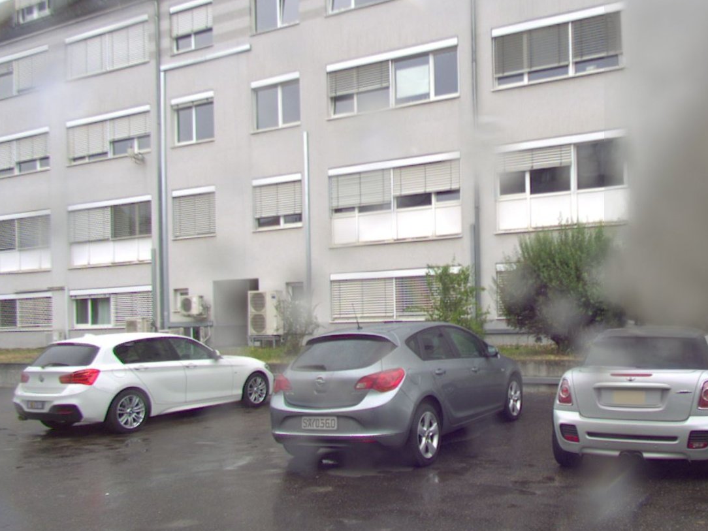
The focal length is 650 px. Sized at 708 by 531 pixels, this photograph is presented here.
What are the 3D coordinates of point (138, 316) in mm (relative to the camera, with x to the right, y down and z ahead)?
(-7454, 1785, 23898)

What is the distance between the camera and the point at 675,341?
548 centimetres

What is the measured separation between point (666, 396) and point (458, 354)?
2.60 m

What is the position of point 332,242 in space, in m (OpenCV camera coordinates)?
(-0.59, -0.65, 19.89)

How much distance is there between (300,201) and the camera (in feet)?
67.2

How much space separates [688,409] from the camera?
5338 mm

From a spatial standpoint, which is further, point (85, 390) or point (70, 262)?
point (70, 262)

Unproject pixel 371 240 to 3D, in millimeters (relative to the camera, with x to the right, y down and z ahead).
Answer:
(554, -696, 19210)

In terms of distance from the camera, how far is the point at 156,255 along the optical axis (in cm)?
2346

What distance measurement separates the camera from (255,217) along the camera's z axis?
70.2 feet

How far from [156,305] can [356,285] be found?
7929mm

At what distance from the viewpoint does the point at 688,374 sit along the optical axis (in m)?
5.37

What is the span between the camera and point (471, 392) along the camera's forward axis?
7600mm

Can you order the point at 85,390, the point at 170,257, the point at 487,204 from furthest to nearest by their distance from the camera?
the point at 170,257, the point at 487,204, the point at 85,390

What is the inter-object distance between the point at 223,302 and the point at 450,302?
953 cm

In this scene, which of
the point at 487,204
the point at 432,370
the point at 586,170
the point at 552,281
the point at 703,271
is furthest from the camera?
the point at 586,170

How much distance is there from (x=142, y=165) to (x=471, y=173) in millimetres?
12356

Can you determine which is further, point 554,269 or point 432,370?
point 554,269

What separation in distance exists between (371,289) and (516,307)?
6861 millimetres

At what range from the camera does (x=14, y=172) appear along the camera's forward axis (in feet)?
101

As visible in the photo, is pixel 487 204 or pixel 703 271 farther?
pixel 487 204

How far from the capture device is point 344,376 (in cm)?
648

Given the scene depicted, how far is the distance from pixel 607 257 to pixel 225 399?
7.01m
